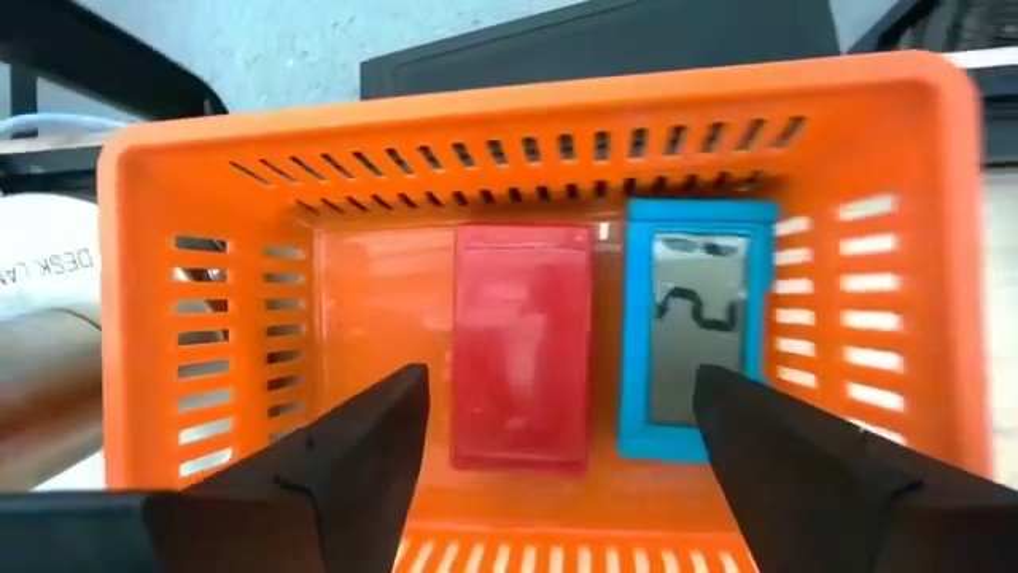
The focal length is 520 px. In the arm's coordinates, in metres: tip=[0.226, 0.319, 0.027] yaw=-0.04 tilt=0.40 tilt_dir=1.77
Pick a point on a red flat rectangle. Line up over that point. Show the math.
Red flat rectangle: at (524, 341)
Spot straight below the gripper: (561, 376)
Offset right in the image ≈ -0.008 m
Offset up in the image ≈ 0.008 m
Image right, in the arm's axes = (cos(yaw), sin(yaw)) = (cos(-0.04), sin(-0.04)) = (0.999, -0.040)
Image up, in the arm's axes = (-sin(yaw), cos(yaw)) = (0.040, 0.999)
Move = offset right · image right + offset up · image up = -0.008 · (0.999, -0.040) + 0.008 · (0.040, 0.999) = (-0.008, 0.008) m
New position = tip + move = (0.226, 0.319) + (-0.008, 0.008) = (0.218, 0.327) m
Length of the move = √((-0.008)² + 0.008²) = 0.011 m
Lined up already (within 0.02 m)? 0.011 < 0.02, so yes
